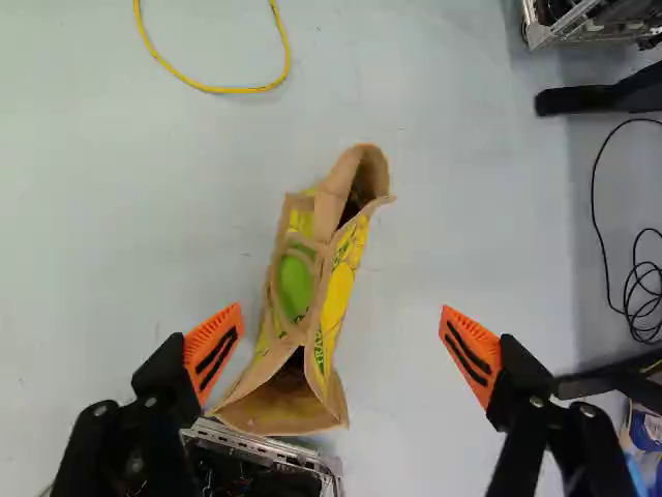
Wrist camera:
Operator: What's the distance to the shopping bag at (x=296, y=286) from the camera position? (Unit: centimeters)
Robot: Roughly 54.3 cm.
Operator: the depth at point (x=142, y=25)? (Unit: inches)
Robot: About 21.8 in.
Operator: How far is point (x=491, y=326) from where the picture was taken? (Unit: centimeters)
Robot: Maybe 75.3 cm.
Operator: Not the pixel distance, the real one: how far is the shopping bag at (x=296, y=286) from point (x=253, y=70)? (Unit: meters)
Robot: Best guess: 0.531 m.
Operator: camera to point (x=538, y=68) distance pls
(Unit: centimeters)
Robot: Roughly 68.3 cm from the viewpoint.
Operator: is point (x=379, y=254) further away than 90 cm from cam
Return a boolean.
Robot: false
